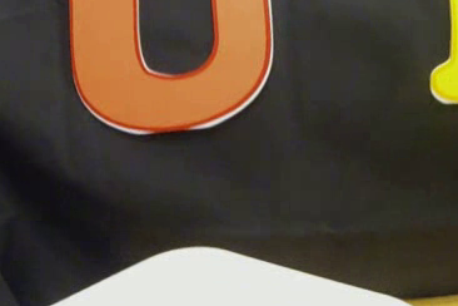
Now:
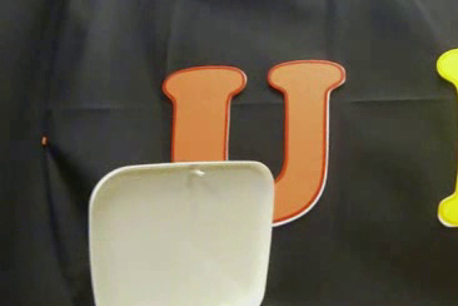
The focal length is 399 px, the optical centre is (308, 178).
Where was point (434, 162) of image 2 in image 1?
[418, 21]
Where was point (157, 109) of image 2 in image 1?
[51, 8]
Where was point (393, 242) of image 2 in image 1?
[374, 131]
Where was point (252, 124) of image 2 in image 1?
[168, 0]
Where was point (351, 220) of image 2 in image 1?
[314, 107]
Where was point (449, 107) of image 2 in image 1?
out of view
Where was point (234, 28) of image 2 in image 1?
out of view
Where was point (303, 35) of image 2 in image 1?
out of view
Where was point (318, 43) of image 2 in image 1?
out of view
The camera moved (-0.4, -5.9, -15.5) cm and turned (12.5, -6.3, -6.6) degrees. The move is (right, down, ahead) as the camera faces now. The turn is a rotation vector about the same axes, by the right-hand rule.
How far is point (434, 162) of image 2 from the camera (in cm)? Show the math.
Match in image 1: (418, 21)
Lens distortion: too large to triangulate
Depth by eye ≈ 55.9 cm
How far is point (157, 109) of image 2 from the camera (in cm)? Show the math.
Match in image 1: (51, 8)
Lens distortion: too large to triangulate
Depth by eye ≈ 65.1 cm
